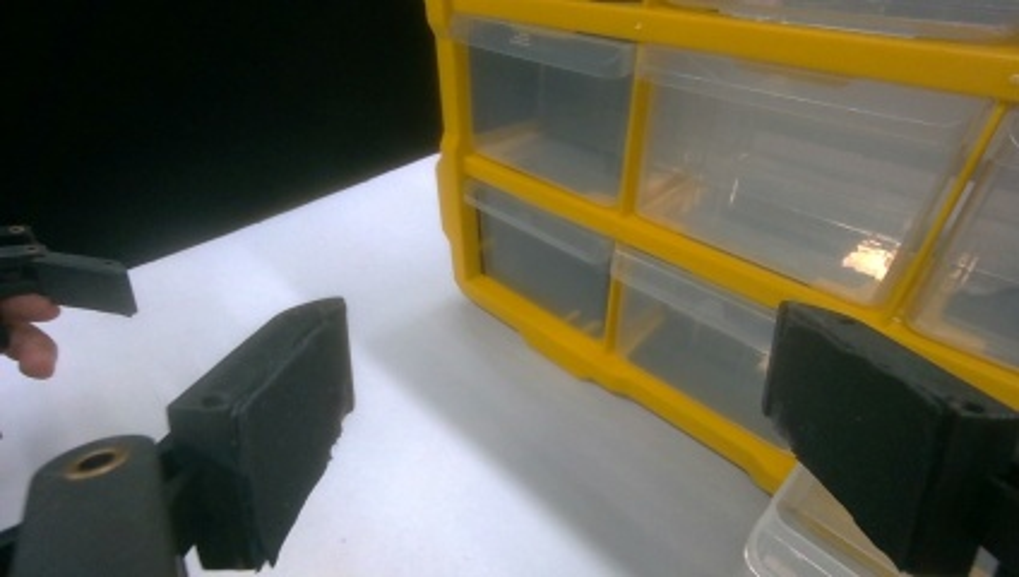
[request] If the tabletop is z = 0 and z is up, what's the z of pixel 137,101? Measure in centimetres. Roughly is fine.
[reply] 13 cm
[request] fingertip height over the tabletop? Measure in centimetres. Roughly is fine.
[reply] 18 cm
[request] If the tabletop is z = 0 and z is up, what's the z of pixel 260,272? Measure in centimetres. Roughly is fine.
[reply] 0 cm
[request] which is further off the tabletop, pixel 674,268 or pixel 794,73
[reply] pixel 794,73
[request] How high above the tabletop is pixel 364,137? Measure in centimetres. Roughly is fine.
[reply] 4 cm
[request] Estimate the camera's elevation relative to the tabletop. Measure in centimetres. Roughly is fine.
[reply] 25 cm
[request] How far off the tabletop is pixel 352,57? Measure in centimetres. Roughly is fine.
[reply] 12 cm
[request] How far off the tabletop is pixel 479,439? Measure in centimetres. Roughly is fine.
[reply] 0 cm
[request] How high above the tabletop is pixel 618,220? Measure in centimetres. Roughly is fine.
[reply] 12 cm
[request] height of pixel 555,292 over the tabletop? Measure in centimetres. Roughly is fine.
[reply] 4 cm
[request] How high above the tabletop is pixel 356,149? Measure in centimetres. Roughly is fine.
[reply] 3 cm
